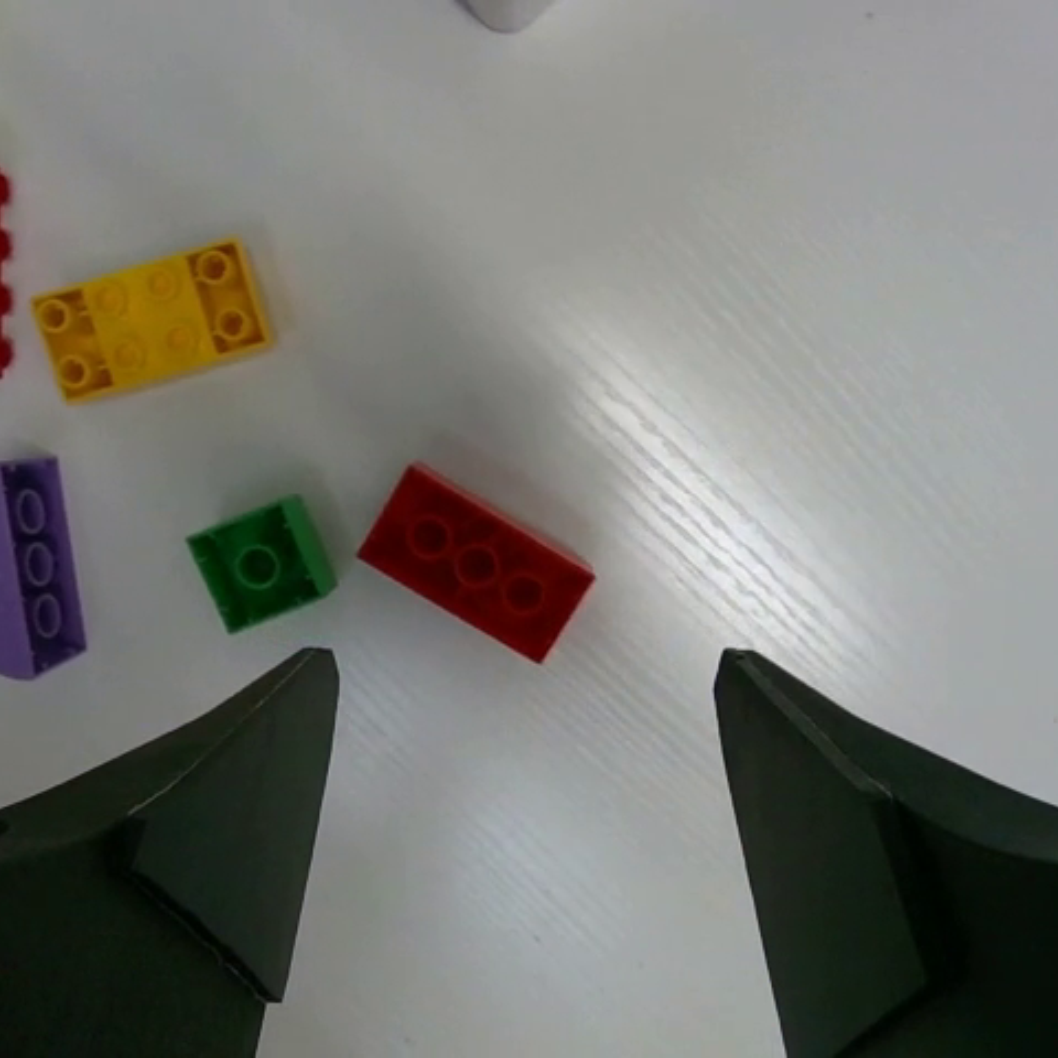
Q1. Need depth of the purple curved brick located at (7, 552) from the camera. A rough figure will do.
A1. around 244 millimeters

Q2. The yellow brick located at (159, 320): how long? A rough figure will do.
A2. around 62 millimeters

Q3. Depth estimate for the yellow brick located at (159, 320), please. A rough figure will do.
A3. around 246 millimeters

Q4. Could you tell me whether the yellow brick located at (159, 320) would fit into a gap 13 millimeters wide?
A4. nope

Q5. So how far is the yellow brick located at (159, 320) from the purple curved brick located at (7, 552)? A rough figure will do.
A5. around 78 millimeters

